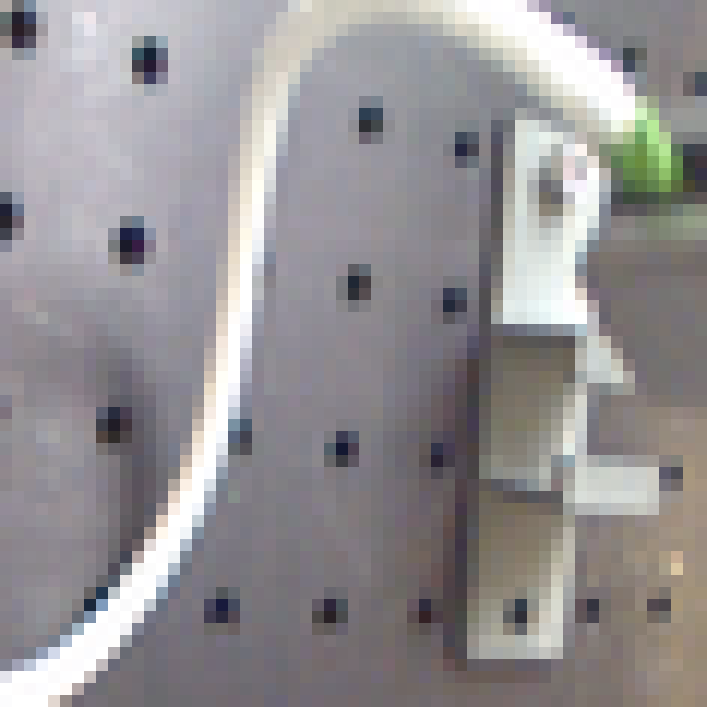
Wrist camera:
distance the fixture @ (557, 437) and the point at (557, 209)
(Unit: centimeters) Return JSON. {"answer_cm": 3.7}
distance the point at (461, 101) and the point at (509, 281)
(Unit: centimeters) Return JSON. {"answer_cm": 3.0}
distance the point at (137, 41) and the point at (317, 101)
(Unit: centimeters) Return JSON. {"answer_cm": 3.8}
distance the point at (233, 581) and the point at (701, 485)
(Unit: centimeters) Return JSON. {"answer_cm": 13.1}
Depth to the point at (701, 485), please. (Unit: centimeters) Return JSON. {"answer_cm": 30.5}
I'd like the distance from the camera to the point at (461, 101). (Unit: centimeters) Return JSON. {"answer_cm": 25.6}
